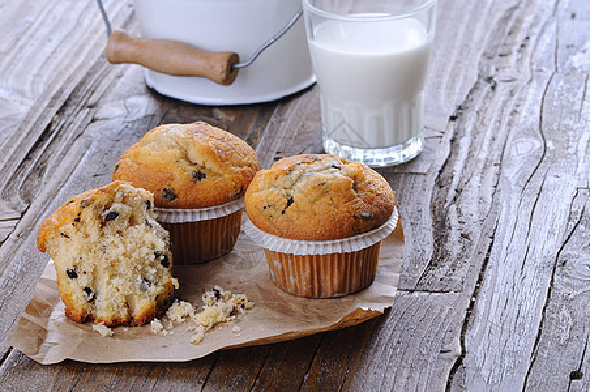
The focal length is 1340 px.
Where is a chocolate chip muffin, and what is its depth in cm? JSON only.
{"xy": [320, 222], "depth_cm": 63.4}
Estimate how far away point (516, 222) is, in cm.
71.6
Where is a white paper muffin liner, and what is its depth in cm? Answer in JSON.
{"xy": [321, 245], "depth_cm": 63.8}
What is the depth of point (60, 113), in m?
0.88
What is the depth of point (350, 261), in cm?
64.6
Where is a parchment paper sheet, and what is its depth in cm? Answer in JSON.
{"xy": [231, 275], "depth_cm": 67.9}
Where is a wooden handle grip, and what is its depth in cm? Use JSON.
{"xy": [172, 58], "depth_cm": 84.6}
